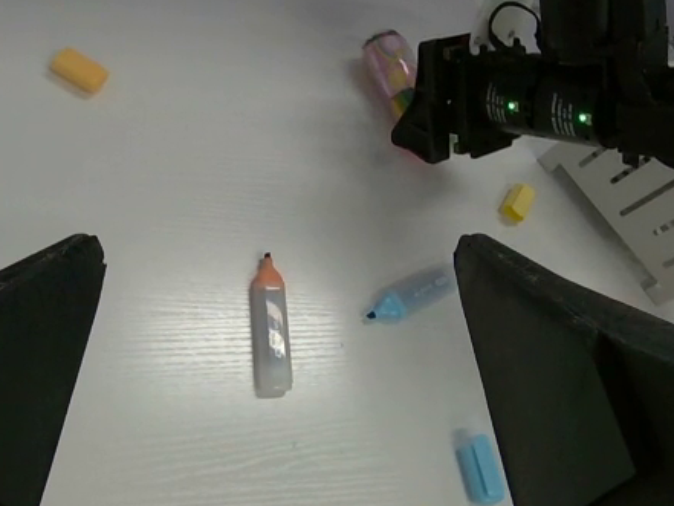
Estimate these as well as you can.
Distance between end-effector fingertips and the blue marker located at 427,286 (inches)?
14.4
